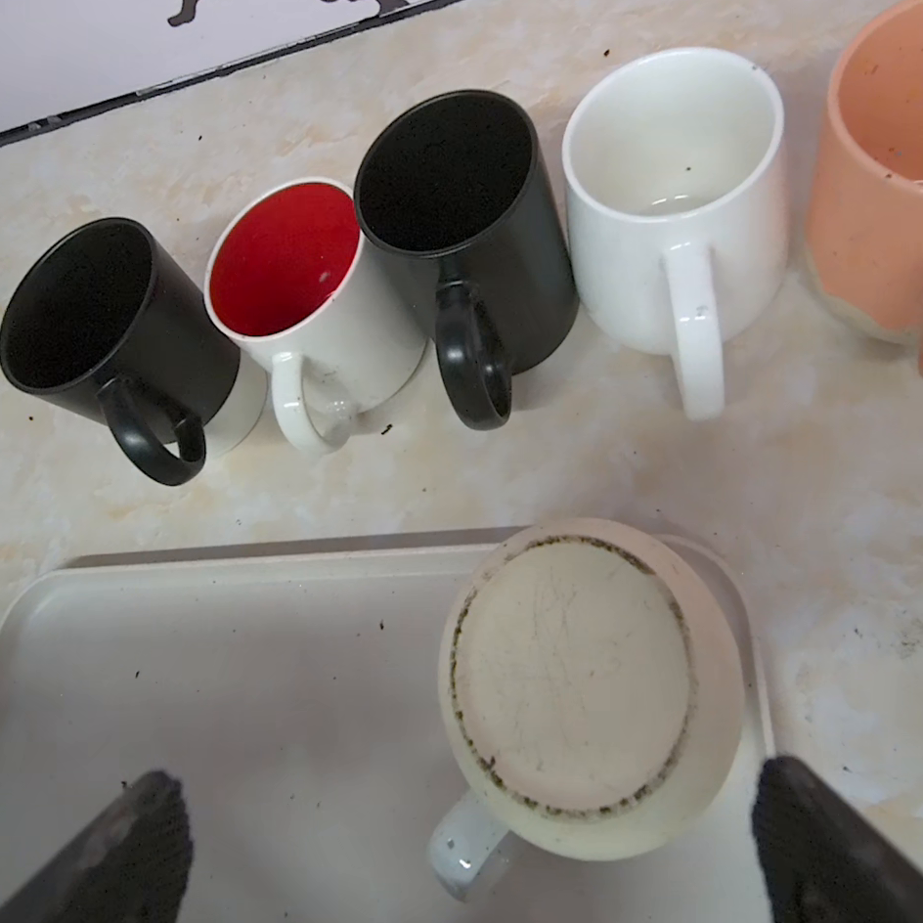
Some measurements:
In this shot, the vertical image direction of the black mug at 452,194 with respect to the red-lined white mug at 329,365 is up.
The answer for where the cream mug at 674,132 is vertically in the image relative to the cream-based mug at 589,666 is up.
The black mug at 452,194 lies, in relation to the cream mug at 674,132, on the left side of it in the image.
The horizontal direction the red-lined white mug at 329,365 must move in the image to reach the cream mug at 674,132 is right.
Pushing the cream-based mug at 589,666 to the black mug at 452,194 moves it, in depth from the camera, farther
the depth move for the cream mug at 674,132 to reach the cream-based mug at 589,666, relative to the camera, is closer
